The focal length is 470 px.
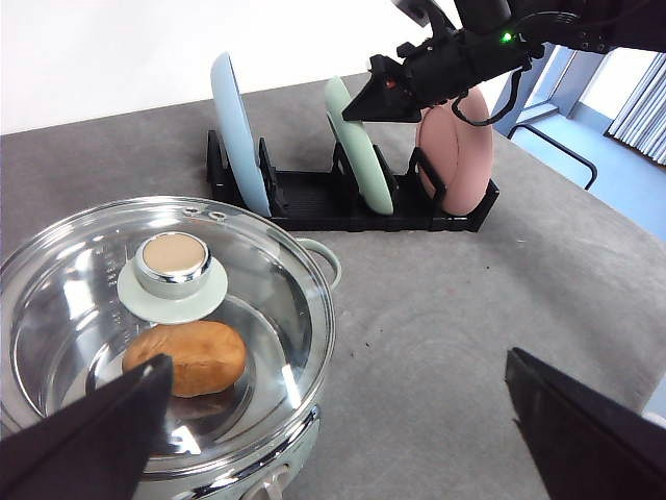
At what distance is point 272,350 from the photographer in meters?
0.46

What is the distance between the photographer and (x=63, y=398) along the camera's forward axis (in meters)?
0.39

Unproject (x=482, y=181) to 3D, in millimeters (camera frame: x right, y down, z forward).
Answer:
(179, -89, 625)

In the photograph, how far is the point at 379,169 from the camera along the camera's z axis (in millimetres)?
610

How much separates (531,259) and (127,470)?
0.72 m

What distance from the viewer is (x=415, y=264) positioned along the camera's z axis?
658 mm

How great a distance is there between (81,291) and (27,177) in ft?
1.03

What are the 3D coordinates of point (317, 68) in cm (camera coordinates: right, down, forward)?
(-6.1, -38.4, 100.5)

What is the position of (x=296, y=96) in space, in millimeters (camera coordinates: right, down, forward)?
(-101, -305, 945)

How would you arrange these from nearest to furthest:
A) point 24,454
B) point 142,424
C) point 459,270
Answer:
point 24,454
point 142,424
point 459,270

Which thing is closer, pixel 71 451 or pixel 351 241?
pixel 71 451

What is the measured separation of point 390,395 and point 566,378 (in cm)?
42.8

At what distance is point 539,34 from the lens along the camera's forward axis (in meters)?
0.44

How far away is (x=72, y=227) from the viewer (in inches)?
14.89

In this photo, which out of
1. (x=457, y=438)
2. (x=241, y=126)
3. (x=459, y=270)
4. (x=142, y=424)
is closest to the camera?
(x=142, y=424)

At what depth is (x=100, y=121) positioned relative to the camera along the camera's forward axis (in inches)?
28.82

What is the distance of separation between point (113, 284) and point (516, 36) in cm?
42.8

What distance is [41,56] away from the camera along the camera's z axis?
2.067 feet

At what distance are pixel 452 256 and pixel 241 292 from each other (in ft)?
1.12

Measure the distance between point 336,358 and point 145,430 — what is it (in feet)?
1.42

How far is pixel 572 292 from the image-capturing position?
0.70 meters

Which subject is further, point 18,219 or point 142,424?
point 18,219
